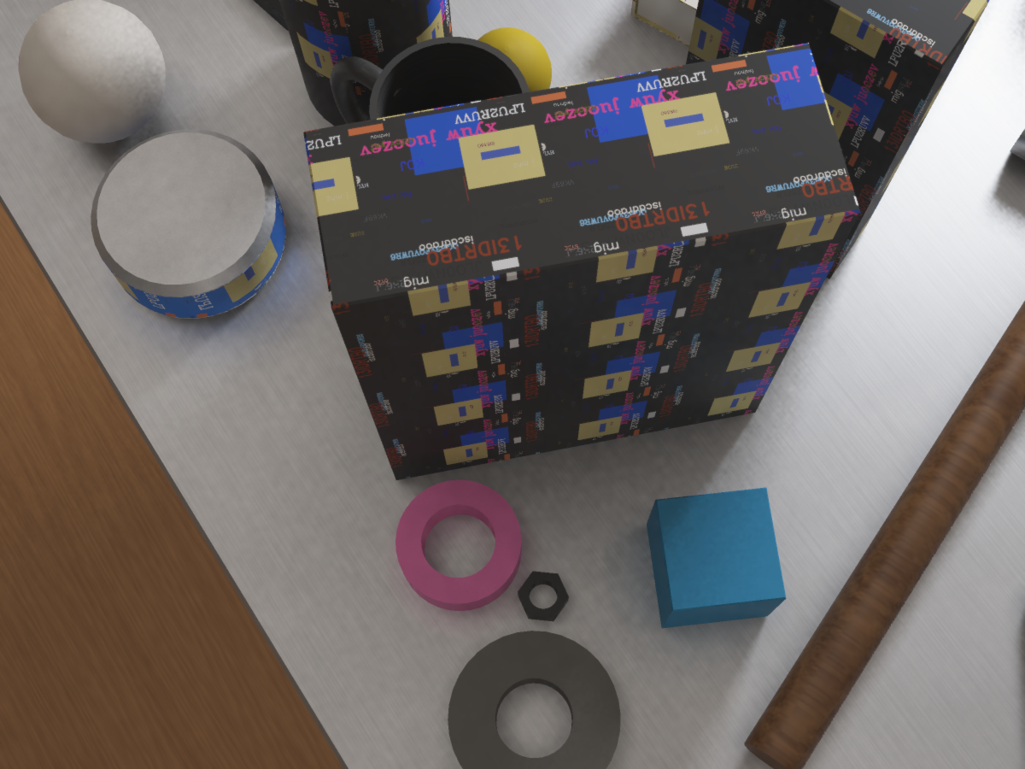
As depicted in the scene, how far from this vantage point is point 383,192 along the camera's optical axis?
0.418 meters

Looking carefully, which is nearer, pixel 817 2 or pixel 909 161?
pixel 817 2

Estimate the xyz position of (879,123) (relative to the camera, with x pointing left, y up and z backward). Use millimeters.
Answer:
(-139, 99, -505)

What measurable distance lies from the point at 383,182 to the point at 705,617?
0.247 meters

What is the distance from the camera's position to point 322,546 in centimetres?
59.2

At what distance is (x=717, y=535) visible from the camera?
544 mm

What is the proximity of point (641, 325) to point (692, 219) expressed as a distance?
6.7 centimetres

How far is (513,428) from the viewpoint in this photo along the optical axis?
1.836 feet

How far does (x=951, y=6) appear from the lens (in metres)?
0.464

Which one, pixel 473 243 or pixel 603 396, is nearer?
pixel 473 243

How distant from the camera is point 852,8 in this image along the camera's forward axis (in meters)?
0.464

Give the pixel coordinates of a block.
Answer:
(715, 557)

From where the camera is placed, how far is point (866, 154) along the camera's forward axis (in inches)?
20.73

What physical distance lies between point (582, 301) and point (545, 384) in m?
0.080

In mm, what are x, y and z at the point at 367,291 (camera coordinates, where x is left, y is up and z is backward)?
(44, 28, -407)

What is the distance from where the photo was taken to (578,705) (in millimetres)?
550

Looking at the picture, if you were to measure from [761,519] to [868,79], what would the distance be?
17.9cm

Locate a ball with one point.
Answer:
(91, 71)

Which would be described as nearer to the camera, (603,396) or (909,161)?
(603,396)
